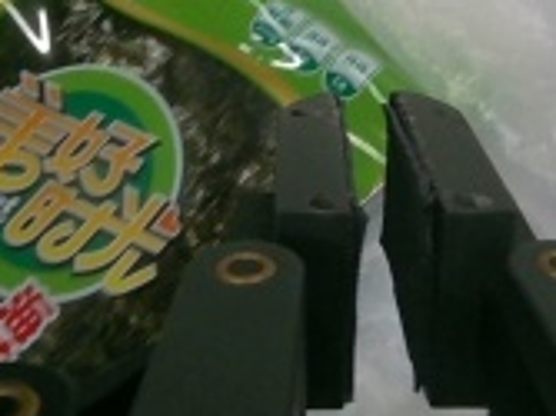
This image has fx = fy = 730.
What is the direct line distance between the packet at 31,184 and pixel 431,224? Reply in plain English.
About 0.099 metres.
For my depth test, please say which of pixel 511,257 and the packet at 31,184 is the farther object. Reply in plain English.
The packet at 31,184 is the farther one.
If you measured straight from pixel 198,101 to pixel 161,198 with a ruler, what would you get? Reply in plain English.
roughly 0.021 metres
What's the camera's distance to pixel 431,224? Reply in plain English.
About 0.076 metres.
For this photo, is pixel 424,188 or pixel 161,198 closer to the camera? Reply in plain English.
It's pixel 424,188.
